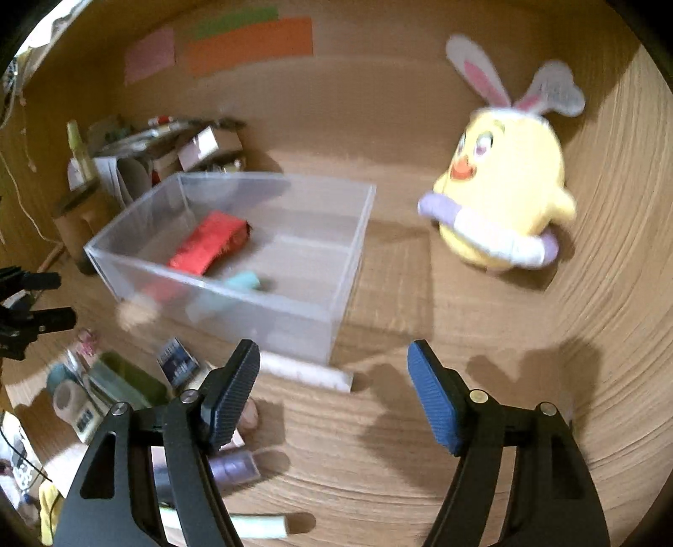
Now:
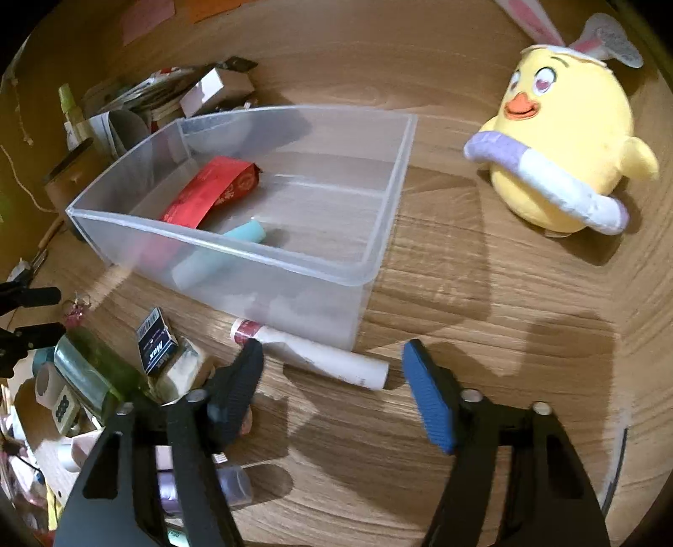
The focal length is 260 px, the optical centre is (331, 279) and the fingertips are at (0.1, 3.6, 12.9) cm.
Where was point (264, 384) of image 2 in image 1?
[265, 392]
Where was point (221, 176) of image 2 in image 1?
[219, 231]
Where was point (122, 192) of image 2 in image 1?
[131, 237]
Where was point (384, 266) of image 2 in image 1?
[350, 305]
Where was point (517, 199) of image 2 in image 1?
[457, 247]
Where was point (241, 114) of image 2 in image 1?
[233, 178]
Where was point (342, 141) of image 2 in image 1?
[317, 204]
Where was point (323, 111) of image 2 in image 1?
[302, 179]
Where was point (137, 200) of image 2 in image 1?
[144, 244]
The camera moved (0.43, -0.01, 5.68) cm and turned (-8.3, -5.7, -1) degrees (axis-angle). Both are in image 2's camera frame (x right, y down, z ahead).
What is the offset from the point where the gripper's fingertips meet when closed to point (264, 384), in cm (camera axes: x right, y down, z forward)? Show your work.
Same point in image 1: (265, 392)
Lens distortion: too large to triangulate
Estimated depth ≈ 12.4 cm
Right of the camera ≈ -3.5 cm
Down from the camera ≈ 5.5 cm
From the fingertips = (right, down, depth) - fingertips = (-3.5, 5.5, 12.4) - (0.1, 3.6, 12.9) = (-3.6, 1.9, -0.5) cm
Between the fingers? maybe
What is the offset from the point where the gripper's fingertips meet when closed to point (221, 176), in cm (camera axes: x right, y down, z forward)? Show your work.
Same point in image 1: (219, 231)
Lens distortion: too large to triangulate
Estimated depth ≈ 20.4 cm
Right of the camera ≈ -9.8 cm
Down from the camera ≈ -9.2 cm
From the fingertips = (right, down, depth) - fingertips = (-9.8, -9.2, 20.4) - (0.1, 3.6, 12.9) = (-9.9, -12.8, 7.5) cm
Between the fingers? no
